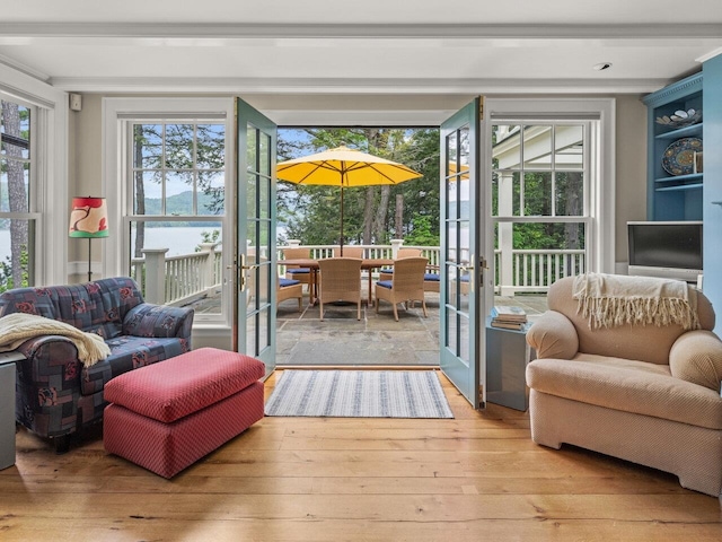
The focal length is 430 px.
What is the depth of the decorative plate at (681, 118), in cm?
333.2
